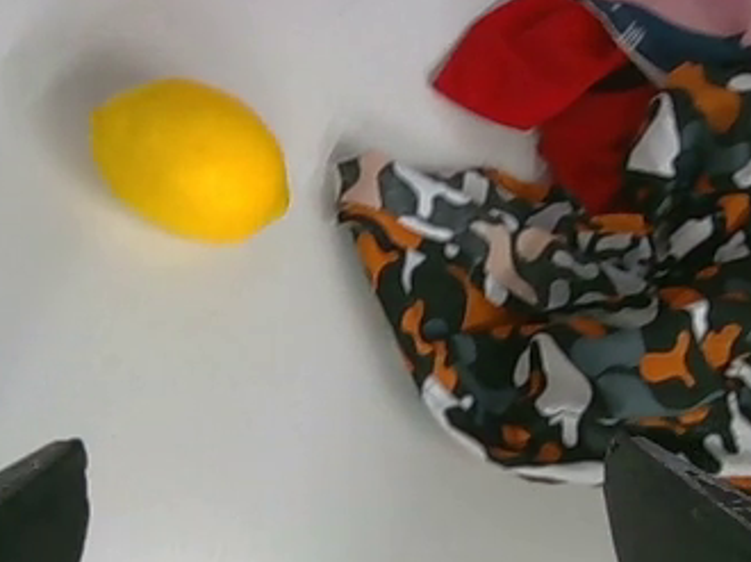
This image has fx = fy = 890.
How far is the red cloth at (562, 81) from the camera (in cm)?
49.8
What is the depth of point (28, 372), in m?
0.370
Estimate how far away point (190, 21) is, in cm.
42.2
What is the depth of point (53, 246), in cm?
38.0
